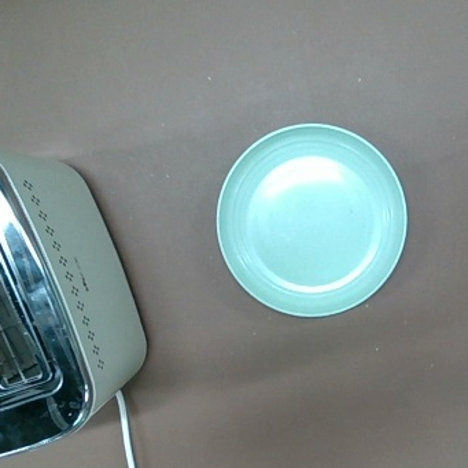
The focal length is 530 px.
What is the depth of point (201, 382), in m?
0.61
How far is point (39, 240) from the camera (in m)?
0.41
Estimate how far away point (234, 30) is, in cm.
54.5
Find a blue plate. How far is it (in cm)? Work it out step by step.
Pixel: (310, 205)
Edges: (244, 288), (380, 152)
Size in the image = √((380 − 244)² + (288 − 152)²) = 192 px
Actual size ≈ 20.0 cm
Depth = focal length × actual size / size in the image = 530 × 20.0 / 192 = 55.2 cm
